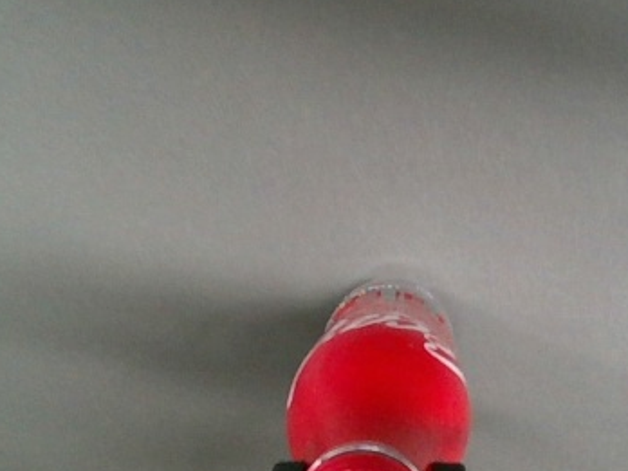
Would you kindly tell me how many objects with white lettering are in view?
Just one.

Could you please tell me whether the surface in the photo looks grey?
Yes, it does.

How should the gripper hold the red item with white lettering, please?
Gently but firmly, without squeezing hard.

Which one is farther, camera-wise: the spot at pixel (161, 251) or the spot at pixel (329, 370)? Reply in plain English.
Of the spot at pixel (161, 251) and the spot at pixel (329, 370), the more remote from the camera is the spot at pixel (161, 251).

